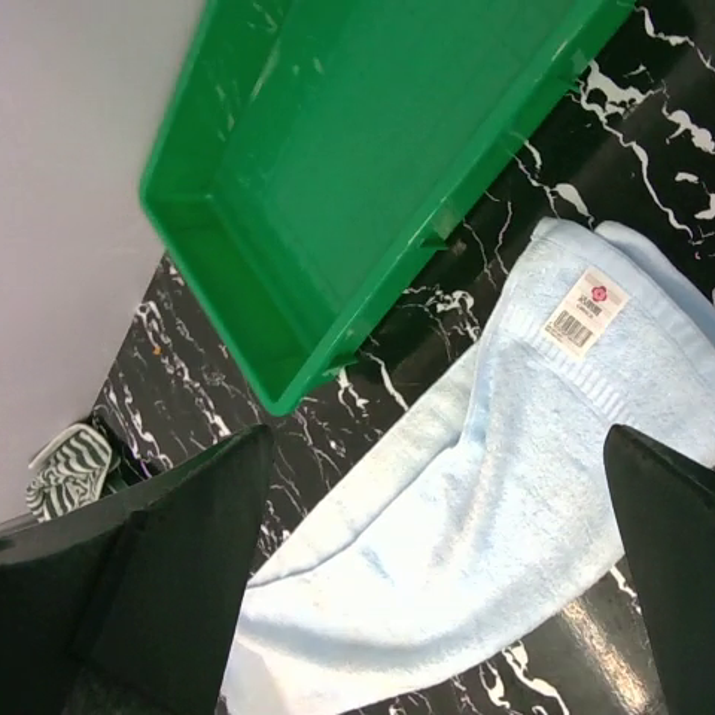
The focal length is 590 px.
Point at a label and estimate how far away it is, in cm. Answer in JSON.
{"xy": [589, 309], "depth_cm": 34.1}
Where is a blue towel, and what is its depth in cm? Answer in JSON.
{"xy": [472, 525], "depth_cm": 42.2}
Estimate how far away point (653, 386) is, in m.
0.327
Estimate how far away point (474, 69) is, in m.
0.359
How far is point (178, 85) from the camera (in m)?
0.448
